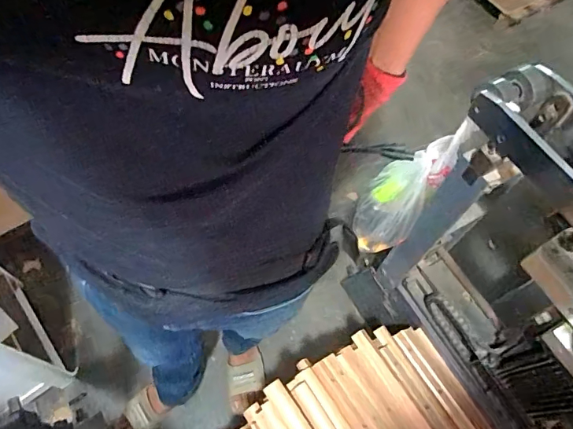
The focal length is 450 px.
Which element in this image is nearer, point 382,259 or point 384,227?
point 384,227

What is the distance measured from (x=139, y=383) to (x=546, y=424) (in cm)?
94.2

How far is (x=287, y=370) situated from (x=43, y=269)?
2.634 feet

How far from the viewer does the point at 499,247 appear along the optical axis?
1463mm

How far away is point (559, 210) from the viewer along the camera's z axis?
1.356m

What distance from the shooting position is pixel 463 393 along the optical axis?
91.7 centimetres

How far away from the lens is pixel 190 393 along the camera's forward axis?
116.1cm

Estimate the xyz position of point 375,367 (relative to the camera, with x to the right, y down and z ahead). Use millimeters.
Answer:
(174, 303, 891)

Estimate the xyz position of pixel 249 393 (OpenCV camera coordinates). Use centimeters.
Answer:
(-10.3, 49.0, 122.0)

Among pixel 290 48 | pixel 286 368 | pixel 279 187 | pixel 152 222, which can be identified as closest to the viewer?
pixel 290 48

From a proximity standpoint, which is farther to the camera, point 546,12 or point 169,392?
point 546,12

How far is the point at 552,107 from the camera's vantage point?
599 millimetres

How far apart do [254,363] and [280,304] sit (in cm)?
79.4

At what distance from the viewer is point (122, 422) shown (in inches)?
46.18

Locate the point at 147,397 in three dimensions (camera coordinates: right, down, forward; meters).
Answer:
(-0.363, 0.478, 1.154)

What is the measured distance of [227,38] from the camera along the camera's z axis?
0.161m

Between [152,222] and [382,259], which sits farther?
[382,259]

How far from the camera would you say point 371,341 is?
3.073 ft

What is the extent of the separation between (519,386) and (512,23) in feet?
5.524

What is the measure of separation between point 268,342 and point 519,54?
160.4 centimetres

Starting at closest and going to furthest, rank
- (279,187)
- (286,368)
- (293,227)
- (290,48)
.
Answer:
(290,48)
(279,187)
(293,227)
(286,368)

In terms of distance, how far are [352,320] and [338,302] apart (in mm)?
67

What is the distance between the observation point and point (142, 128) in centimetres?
28.6
